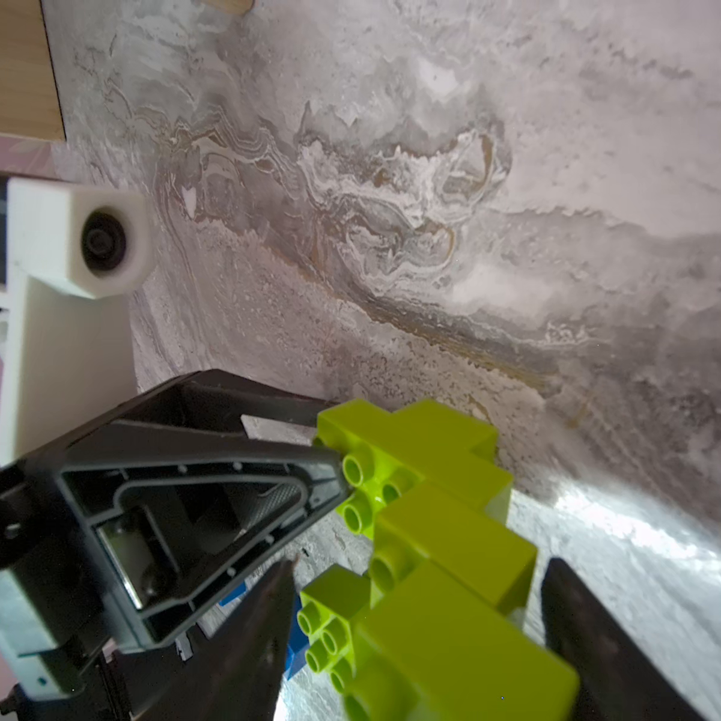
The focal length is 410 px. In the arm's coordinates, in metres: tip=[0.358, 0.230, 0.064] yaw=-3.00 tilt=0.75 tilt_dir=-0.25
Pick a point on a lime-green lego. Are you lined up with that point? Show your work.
Lime-green lego: pixel (425, 529)
Spot straight below the gripper: (414, 583)
Error right in the image ~ 0.002 m
Error up in the image ~ 0.014 m
Image right, in the arm's axes = (cos(yaw), sin(yaw)) = (cos(-3.00), sin(-3.00)) = (-0.990, -0.141)
Image up, in the arm's axes = (-sin(yaw), cos(yaw)) = (0.141, -0.990)
Move = error right * image right + error up * image up = 0.002 * (-0.990, -0.141) + 0.014 * (0.141, -0.990) = (0.000, -0.014) m
Target = tip + move = (0.358, 0.230) + (0.000, -0.014) = (0.358, 0.216) m
Length of the move = sqrt(0.000**2 + (-0.014)**2) = 0.014 m
Lined up (within 0.02 m)? 0.014 < 0.02, so yes
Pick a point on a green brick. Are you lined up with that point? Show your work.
Green brick: pixel (408, 446)
Spot straight below the gripper: (414, 583)
Error right in the image ~ -0.022 m
Error up in the image ~ 0.019 m
Image right, in the arm's axes = (cos(yaw), sin(yaw)) = (cos(-3.00), sin(-3.00)) = (-0.990, -0.141)
Image up, in the arm's axes = (-sin(yaw), cos(yaw)) = (0.141, -0.990)
Move = error right * image right + error up * image up = -0.022 * (-0.990, -0.141) + 0.019 * (0.141, -0.990) = (0.024, -0.016) m
Target = tip + move = (0.358, 0.230) + (0.024, -0.016) = (0.382, 0.214) m
Length of the move = sqrt(0.024**2 + (-0.016)**2) = 0.029 m
Lined up (within 0.02 m)? 0.029 >= 0.02, so no
